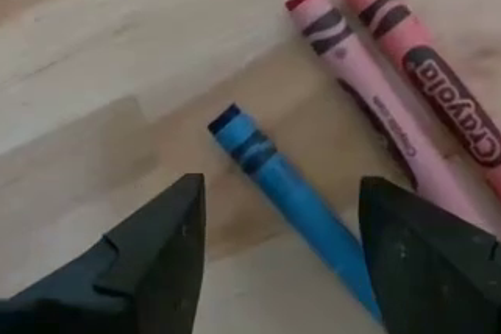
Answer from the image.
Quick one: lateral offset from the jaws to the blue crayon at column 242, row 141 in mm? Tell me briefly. Roughly 9 mm to the left.
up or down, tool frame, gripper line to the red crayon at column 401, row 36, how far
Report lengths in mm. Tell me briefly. Around 34 mm up, I think.
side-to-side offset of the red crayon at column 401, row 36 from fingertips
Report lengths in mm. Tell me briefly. 23 mm to the right.
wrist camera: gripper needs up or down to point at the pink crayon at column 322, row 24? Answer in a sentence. Go up to aim at the pink crayon at column 322, row 24.
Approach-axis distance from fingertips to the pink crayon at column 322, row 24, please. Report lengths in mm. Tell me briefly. Roughly 7 mm ahead of the tips.
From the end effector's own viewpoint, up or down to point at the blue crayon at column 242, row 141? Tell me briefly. Nudge it up.
